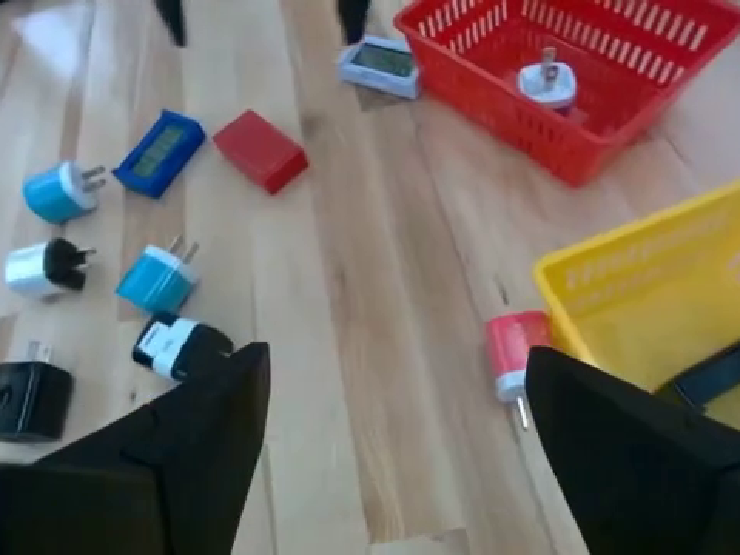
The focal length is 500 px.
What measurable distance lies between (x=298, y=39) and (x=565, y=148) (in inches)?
9.45

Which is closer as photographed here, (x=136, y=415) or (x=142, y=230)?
(x=136, y=415)

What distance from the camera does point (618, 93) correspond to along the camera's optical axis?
1.037 ft

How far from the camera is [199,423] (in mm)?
69

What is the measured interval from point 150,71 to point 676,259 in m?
0.40

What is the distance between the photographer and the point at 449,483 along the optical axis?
0.23 metres

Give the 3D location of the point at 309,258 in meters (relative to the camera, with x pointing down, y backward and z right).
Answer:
(-0.012, -0.303, -0.037)

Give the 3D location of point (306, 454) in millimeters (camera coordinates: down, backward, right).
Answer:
(89, -251, -33)

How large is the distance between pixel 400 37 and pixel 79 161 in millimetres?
263

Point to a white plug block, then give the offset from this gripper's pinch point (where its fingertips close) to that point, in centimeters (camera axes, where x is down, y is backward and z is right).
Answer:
(548, 80), offset (-12.8, -17.0, 9.1)

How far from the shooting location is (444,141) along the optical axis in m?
0.33

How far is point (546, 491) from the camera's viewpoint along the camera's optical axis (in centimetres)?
22.7

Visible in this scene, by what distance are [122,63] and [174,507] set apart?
18.06 inches

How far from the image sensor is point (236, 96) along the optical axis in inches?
14.91

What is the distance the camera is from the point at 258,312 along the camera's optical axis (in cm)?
29.1

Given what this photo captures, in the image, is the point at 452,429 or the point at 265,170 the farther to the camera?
the point at 265,170

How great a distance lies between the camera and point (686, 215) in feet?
0.71
